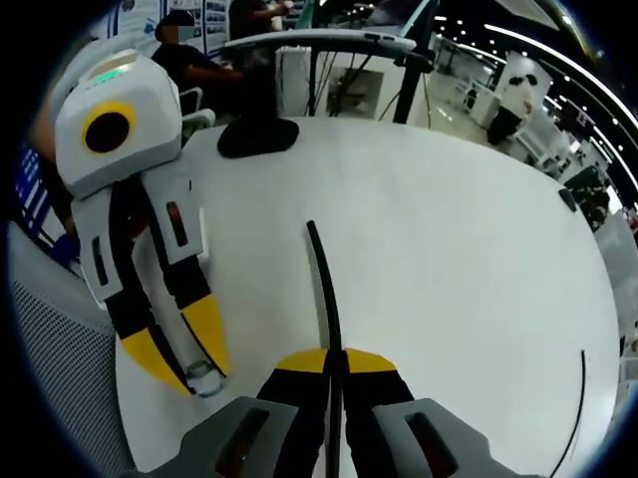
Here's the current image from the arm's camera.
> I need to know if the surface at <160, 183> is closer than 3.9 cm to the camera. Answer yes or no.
No.
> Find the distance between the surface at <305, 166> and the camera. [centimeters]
Approx. 21.2 cm.
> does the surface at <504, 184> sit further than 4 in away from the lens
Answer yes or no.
Yes.
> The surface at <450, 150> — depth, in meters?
Approx. 0.274 m.
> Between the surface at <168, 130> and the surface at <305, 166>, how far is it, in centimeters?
Approx. 15.5 cm.
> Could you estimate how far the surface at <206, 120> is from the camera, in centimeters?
Approx. 52.3 cm.
